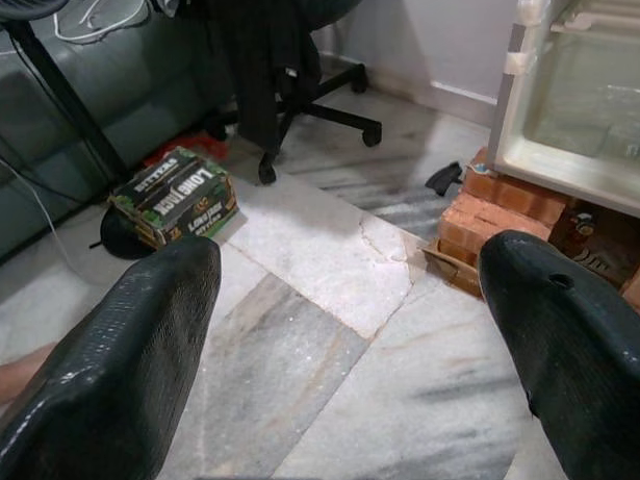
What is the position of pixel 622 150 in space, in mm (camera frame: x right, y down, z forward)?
(526, -156, 721)

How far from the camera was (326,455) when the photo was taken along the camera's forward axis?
727 millimetres

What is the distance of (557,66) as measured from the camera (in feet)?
2.269

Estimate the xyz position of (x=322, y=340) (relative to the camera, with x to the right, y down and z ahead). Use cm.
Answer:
(0.5, 20.5, 86.3)

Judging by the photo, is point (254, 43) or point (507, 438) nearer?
point (507, 438)

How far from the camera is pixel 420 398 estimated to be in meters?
0.764

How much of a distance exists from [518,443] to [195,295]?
778 millimetres

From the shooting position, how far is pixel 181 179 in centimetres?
102.6

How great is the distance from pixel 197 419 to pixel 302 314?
28.2 cm

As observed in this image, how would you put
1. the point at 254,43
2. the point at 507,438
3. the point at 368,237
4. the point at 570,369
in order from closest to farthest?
the point at 570,369 → the point at 507,438 → the point at 254,43 → the point at 368,237

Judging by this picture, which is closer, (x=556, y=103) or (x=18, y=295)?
(x=556, y=103)

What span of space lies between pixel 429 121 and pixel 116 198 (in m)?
0.889

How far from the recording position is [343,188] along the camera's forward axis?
113.4 cm

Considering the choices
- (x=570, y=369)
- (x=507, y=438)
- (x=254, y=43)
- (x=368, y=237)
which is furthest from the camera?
(x=368, y=237)

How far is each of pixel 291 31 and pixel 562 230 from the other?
2.261 feet

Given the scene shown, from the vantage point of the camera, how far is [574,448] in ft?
0.227

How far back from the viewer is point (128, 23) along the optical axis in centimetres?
104.3

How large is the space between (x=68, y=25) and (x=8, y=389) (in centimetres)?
84.4

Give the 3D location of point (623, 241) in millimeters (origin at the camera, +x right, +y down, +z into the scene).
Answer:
(641, 2, 877)

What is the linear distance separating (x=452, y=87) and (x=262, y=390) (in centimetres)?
97.6

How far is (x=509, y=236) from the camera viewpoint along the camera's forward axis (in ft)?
0.297

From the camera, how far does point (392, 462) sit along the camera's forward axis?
70.4 centimetres
